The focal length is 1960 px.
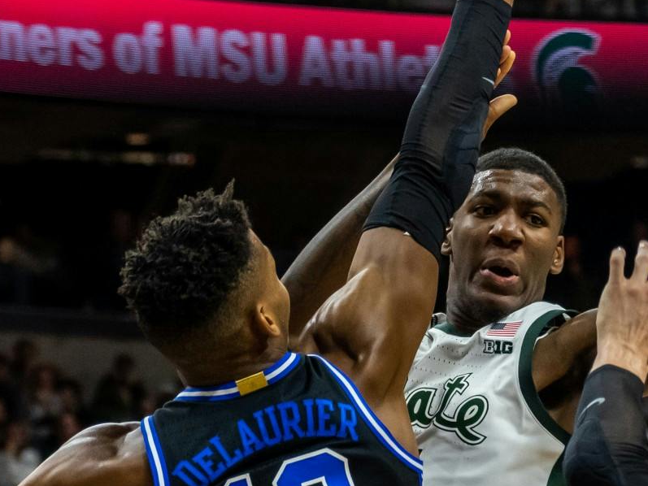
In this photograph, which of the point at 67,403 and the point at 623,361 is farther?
the point at 67,403

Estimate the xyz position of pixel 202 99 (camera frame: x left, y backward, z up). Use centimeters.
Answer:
(110, -1782, 129)

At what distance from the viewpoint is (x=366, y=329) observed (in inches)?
155

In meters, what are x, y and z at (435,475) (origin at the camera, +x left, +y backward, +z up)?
(-0.28, -4.99, -0.60)

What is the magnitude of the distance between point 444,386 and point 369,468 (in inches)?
52.7

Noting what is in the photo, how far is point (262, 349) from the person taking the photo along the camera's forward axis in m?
3.86

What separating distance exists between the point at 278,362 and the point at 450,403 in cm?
127

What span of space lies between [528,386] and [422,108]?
1.04m

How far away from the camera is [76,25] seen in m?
17.3

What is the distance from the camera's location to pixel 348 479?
3759 millimetres

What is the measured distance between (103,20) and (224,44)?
1.13 metres

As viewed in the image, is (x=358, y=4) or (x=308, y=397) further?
(x=358, y=4)

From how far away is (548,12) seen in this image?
1861cm

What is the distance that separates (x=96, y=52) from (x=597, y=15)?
15.7ft

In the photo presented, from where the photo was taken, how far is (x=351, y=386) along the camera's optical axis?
3.84 metres

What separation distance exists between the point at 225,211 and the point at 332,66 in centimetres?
1424

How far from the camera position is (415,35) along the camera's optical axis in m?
18.1

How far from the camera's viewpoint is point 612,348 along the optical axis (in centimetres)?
380

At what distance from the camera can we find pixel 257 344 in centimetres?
385

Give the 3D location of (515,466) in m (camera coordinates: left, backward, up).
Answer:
(-0.48, -4.91, -0.56)
